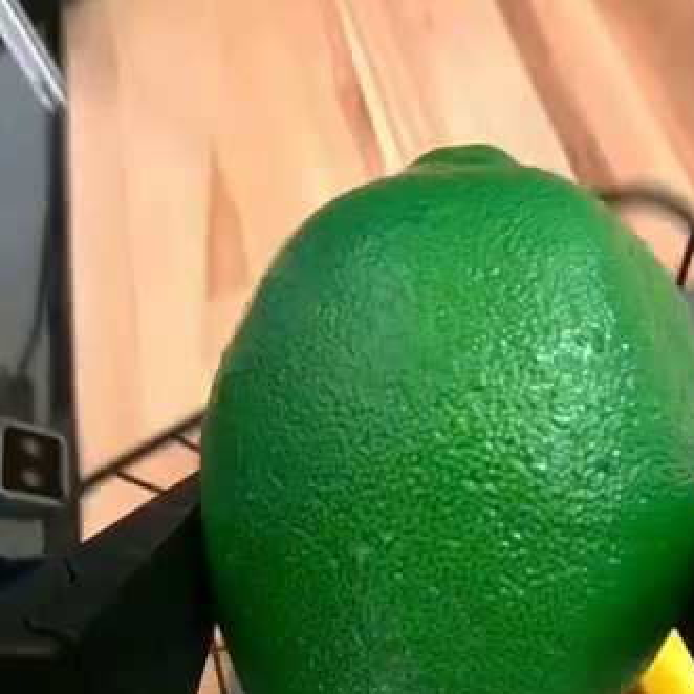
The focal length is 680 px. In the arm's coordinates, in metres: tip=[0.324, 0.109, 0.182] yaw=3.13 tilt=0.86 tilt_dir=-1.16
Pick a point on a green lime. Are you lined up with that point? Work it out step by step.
Green lime: at (462, 449)
Going straight down, the gripper lands at: (431, 492)
Gap right in the picture ~ 0.017 m
Gap up in the picture ~ -0.005 m (measured in the arm's xy plane; from this camera angle, the point appears above the landing spot)
Picture right, in the arm's axes = (cos(yaw), sin(yaw)) = (cos(3.13), sin(3.13)) = (-1.000, 0.012)
Picture up, in the arm's axes = (-sin(yaw), cos(yaw)) = (-0.012, -1.000)
Move = gap right * picture right + gap up * picture up = 0.017 * (-1.000, 0.012) + (-0.005) * (-0.012, -1.000) = (-0.017, 0.005) m
New position = tip + move = (0.324, 0.109) + (-0.017, 0.005) = (0.307, 0.114) m
Distance to move = sqrt((-0.017)**2 + 0.005**2) = 0.018 m
Lined up (within 0.02 m)? 0.018 < 0.02, so yes
